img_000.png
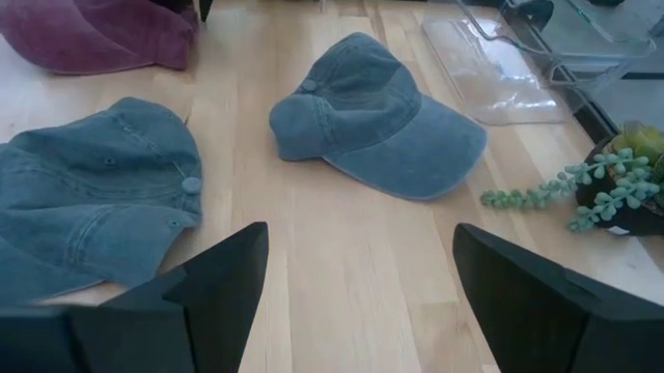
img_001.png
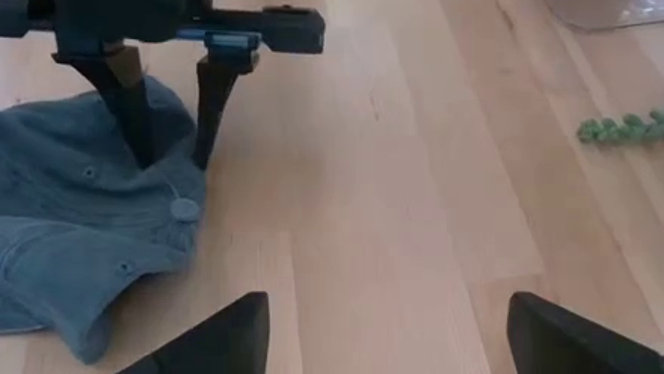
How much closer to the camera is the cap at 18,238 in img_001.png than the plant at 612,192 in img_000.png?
6 cm

